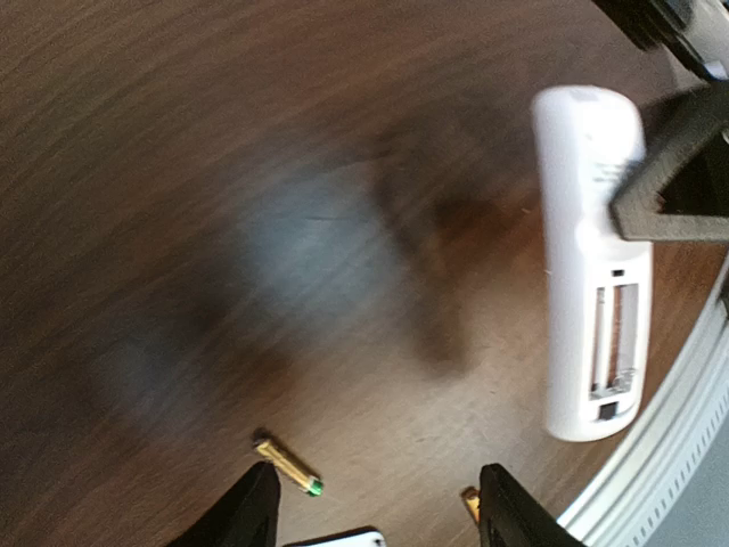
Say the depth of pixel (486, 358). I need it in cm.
21.8

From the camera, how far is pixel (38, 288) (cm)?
16.3

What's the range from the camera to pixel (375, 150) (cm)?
21.3

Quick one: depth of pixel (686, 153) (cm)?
9.8

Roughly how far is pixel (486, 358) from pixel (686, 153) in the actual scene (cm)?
15.5

